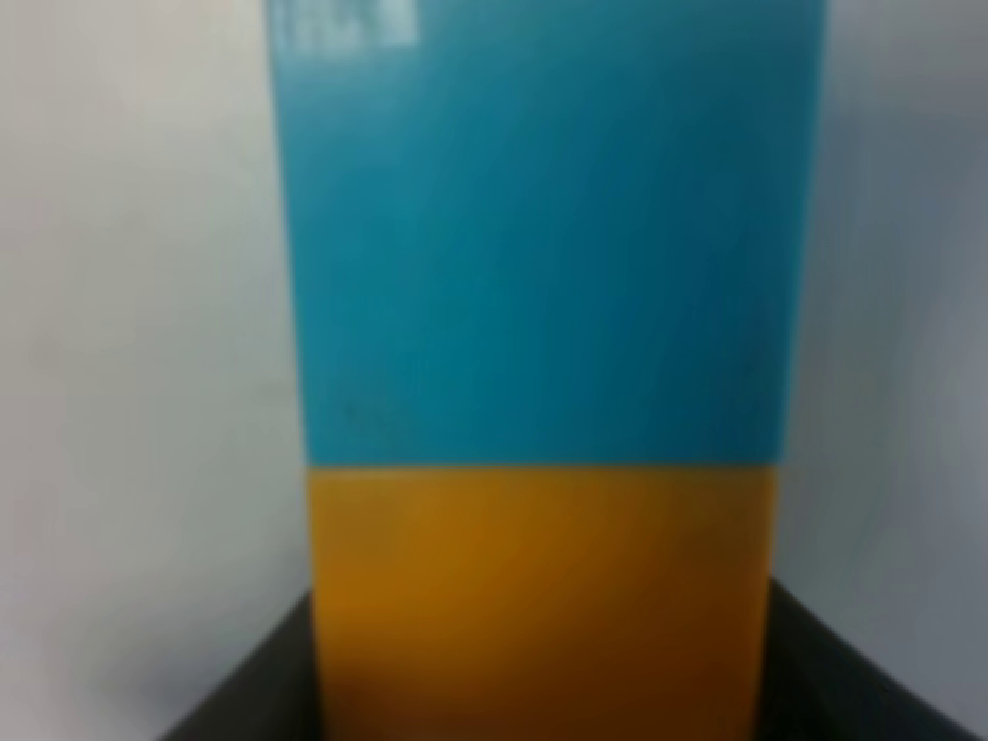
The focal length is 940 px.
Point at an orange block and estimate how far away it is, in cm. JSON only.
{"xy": [541, 601], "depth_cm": 8.3}
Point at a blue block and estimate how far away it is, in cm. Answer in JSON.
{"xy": [541, 232], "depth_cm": 7.2}
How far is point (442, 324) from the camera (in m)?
0.075
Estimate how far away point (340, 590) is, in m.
0.084
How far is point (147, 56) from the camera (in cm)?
10.0
